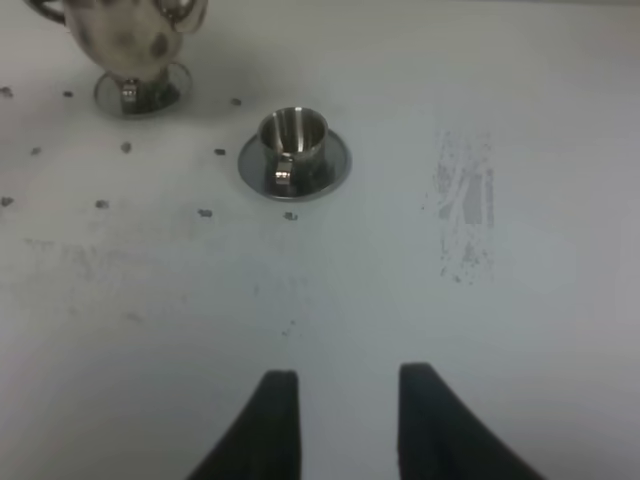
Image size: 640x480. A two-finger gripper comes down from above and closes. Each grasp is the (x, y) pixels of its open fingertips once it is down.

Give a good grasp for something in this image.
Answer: [[241, 164], [344, 159]]

